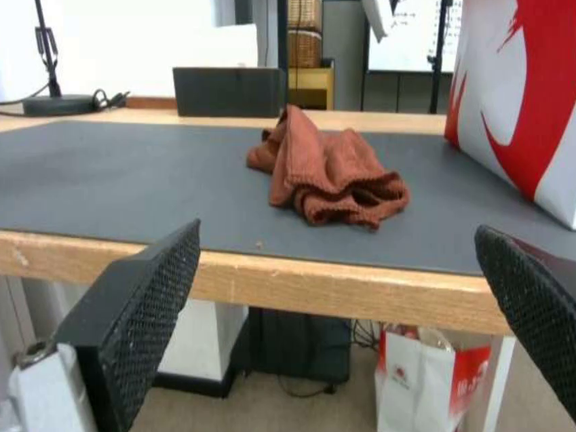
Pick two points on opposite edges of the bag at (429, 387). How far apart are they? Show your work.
True size ≈ 27.5 cm
Endpoints: (375, 379), (473, 394)
Apparent size = √((473 − 375)² + (394 − 379)²) = 99 px
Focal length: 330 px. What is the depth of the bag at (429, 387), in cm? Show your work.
Distance = focal length × true size / apparent size = 330 × 27.5 / 99 = 91.7 cm
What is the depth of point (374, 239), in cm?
22.8
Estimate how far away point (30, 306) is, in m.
1.09
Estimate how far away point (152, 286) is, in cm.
8.8
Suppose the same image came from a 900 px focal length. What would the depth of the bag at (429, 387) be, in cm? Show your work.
Distance = focal length × true size / apparent size = 900 × 27.5 / 99 = 250.0 cm
